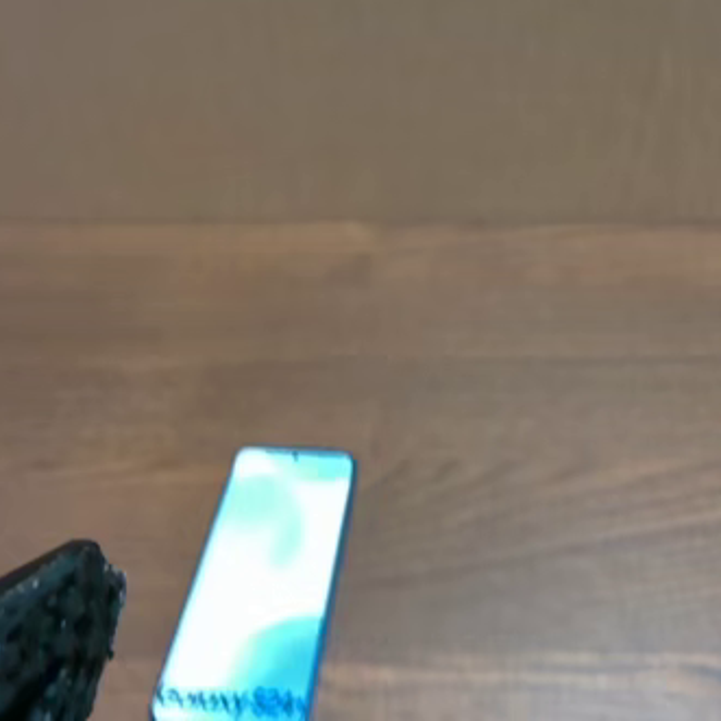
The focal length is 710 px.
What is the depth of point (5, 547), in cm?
39.5
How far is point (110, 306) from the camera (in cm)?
53.9
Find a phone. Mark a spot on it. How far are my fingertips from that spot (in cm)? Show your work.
Where the fingertips would meet: at (452, 581), depth ≈ 9.5 cm
Phone: at (242, 665), depth ≈ 34.4 cm
Ahead = object depth - fingertip depth = 34.4 - 9.5 = 24.9 cm
Right of the fingertips ≈ -10.5 cm
Down from the fingertips ≈ 13.0 cm
Distance = √(ahead² + right² + down²) = √(24.9² + (-10.5)² + 13.0²) = 30.0 cm
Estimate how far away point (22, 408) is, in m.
0.466
